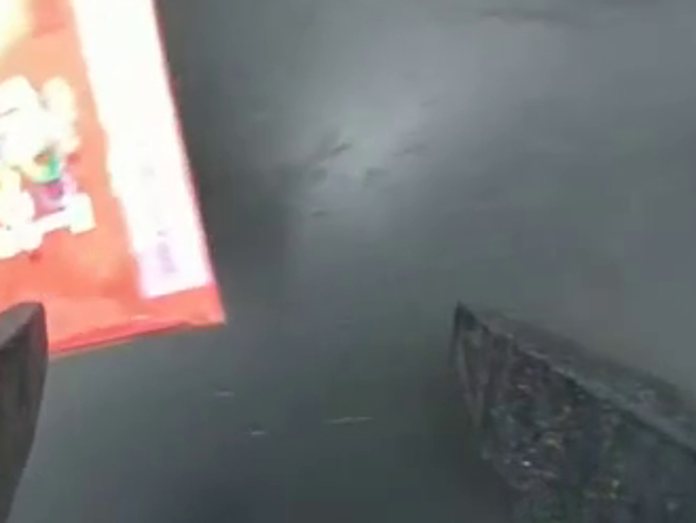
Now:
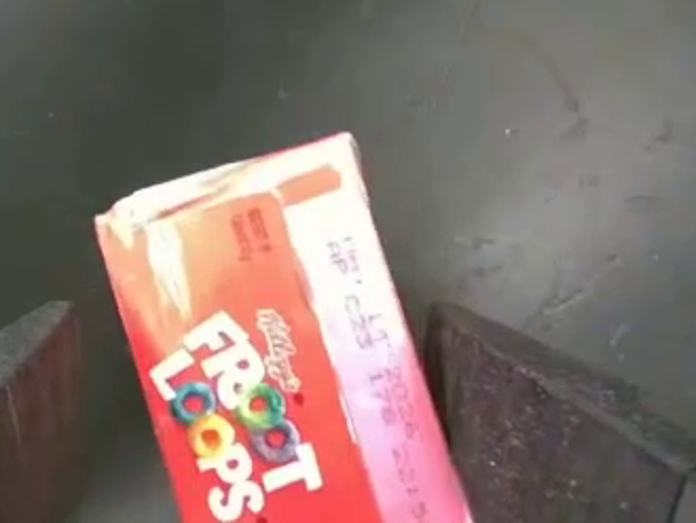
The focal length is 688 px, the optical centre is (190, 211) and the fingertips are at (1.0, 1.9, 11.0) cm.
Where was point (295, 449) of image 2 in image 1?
[68, 199]
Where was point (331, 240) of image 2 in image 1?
[115, 30]
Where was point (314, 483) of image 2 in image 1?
[81, 227]
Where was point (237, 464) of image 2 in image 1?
[18, 210]
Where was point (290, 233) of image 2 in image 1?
[79, 17]
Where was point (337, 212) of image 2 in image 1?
[121, 7]
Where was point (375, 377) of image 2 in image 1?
[143, 144]
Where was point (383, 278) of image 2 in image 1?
[159, 63]
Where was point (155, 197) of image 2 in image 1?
out of view
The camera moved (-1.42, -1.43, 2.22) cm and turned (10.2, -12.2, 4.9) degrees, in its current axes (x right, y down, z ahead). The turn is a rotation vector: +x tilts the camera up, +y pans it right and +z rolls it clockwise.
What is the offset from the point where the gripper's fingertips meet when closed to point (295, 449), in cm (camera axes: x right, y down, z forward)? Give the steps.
Same point in image 1: (68, 199)
Lens distortion: small
Corrected for the turn = (68, 199) rotated by (-10.2, 12.2, -4.9) degrees = (220, 326)
Disparity in y = 326 - 449 = -123 px
Pixels from centre = 326 - 211 = 115 px
Depth = (focal length * move down - pixels from centre * move ahead) / disparity = (688 * (-1.43) - 115 * 2.22) / (-123) = (-983.84 - 255.3) / (-123) = -1239.14 / (-123) = 10.1 cm
Right of the camera = (x - centre x) * depth / focal length = (295 - 190) * 10.1 / 688 = 1.5 cm
Down from the camera = (y - centre y) * depth / focal length = (449 - 211) * 10.1 / 688 = 3.5 cm
From the fingertips = (right, down, depth) - fingertips = (1.5, 3.5, 10.1) - (1.0, 1.9, 11.0) = (0.5, 1.6, -0.9) cm
Is that point where the fingertips would close? maybe
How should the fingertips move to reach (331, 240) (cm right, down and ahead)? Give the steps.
Same point in image 1: (115, 30)
Lens distortion: small
Corrected for the turn = (115, 30) rotated by (-10.2, 12.2, -4.9) degrees = (253, 158)
Disparity in y = 158 - 240 = -82 px
Pixels from centre = 158 - 211 = -53 px
Depth = (focal length * move down - pixels from centre * move ahead) / disparity = (688 * (-1.43) - (-53) * 2.22) / (-82) = (-983.84 - (-117.66)) / (-82) = -866.18 / (-82) = 10.6 cm
Right of the camera = (x - centre x) * depth / focal length = (331 - 190) * 10.6 / 688 = 2.2 cm
Down from the camera = (y - centre y) * depth / focal length = (240 - 211) * 10.6 / 688 = 0.4 cm
From the fingertips = (right, down, depth) - fingertips = (2.2, 0.4, 10.6) - (1.0, 1.9, 11.0) = (1.2, -1.5, -0.4) cm
Is that point where the fingertips would close? maybe
